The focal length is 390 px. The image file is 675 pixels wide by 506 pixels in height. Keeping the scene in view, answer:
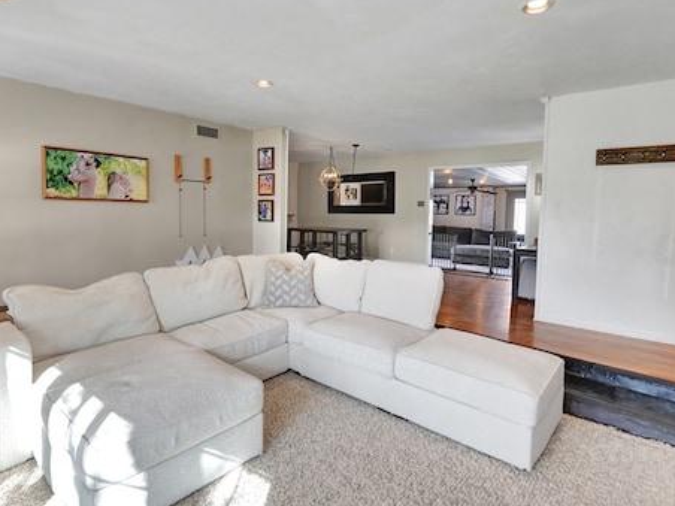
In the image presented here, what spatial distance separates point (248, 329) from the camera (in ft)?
9.62

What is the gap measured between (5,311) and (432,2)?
338 centimetres

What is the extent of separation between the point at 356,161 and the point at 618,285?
600 cm

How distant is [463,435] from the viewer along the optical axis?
2289 millimetres

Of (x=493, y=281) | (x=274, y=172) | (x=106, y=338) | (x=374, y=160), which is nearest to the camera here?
(x=106, y=338)

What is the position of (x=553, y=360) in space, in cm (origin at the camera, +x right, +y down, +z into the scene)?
(133, 65, 246)

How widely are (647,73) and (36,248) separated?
564cm

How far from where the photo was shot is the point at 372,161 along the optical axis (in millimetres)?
8453

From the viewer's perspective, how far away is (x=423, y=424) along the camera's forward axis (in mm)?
2438

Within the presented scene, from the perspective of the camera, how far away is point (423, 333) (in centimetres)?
289

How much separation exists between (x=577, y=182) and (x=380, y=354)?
278 cm

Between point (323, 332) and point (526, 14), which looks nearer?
point (526, 14)

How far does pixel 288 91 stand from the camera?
12.2 feet

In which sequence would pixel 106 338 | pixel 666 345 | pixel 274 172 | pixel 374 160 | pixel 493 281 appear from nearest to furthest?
pixel 106 338 < pixel 666 345 < pixel 274 172 < pixel 493 281 < pixel 374 160

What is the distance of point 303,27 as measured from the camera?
2354 mm

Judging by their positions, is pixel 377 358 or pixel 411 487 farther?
pixel 377 358

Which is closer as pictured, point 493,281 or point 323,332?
point 323,332

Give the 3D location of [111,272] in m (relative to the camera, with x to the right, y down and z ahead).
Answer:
(-2.49, 0.20, 4.25)

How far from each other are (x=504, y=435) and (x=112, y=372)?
2097mm

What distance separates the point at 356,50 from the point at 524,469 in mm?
2782

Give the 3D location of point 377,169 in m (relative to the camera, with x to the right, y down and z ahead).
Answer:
(0.86, -1.86, 8.41)

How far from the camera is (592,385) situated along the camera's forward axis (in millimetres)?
3042

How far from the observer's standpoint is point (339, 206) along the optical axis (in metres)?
9.12
